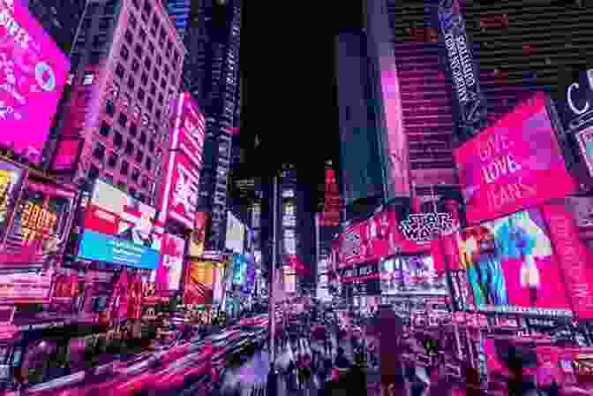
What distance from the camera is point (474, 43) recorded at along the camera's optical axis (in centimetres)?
5084

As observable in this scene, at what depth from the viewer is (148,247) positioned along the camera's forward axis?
94.7 ft

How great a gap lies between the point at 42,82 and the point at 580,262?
3105cm

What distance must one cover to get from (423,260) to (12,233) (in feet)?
139

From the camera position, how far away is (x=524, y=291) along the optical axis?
35.1ft

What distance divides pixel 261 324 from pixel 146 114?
3488 cm

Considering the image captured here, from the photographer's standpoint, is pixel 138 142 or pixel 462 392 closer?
pixel 462 392

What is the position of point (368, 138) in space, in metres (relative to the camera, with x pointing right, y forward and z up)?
(18.28, 65.19, 15.14)

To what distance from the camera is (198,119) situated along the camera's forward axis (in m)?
41.2

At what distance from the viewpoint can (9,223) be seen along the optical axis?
15.6 meters

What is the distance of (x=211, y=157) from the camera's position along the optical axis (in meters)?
66.6

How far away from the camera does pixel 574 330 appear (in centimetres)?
1043

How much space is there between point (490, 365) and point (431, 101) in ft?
192

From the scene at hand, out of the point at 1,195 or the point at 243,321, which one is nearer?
the point at 1,195

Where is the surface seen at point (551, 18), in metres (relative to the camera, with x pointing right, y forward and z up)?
(51.51, 51.72, 36.21)

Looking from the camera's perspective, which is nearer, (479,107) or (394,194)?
(479,107)

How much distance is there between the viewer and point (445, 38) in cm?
1650

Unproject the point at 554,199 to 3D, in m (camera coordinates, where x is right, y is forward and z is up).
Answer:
(9.69, 9.62, -0.05)

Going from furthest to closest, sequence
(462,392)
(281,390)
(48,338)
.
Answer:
1. (48,338)
2. (281,390)
3. (462,392)

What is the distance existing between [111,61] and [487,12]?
70921 millimetres

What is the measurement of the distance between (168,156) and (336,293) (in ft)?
212

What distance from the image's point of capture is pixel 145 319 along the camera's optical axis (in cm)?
2389

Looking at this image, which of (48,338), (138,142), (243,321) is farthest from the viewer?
(243,321)
